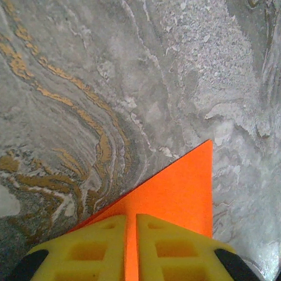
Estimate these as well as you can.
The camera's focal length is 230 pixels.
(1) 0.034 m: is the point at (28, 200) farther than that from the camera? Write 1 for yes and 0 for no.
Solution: 1
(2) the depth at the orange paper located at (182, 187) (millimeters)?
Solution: 123 mm
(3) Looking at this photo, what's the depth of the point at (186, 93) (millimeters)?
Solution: 109 mm
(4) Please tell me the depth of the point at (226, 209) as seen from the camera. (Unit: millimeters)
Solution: 174 mm
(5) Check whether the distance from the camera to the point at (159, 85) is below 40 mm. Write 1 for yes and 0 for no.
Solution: 0
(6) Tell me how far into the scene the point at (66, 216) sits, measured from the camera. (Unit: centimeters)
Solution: 7.4 cm
